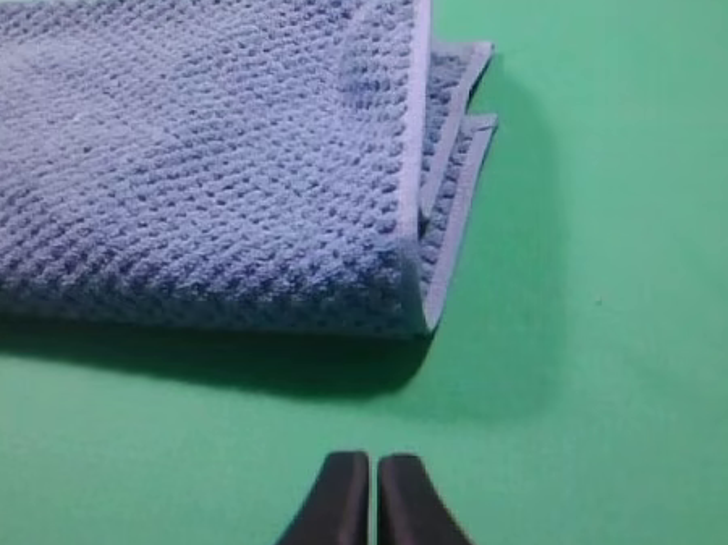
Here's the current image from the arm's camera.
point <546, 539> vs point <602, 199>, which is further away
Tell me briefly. Farther: point <602, 199>
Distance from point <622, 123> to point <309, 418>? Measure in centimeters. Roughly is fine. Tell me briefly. Straight line: 19cm.
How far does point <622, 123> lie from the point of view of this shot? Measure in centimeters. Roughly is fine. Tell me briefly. 34cm.
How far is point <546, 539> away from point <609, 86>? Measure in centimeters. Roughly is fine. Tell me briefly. ~22cm
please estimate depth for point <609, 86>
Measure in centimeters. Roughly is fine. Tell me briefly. 36cm.
